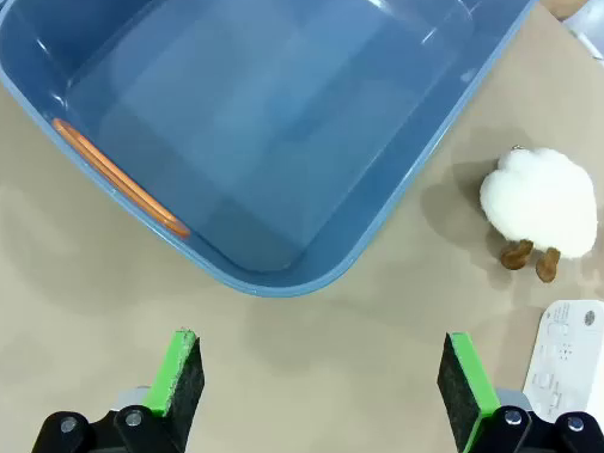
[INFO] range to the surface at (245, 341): 24.6 cm
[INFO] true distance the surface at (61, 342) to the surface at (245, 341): 11.4 cm
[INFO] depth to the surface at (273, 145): 24.9 cm
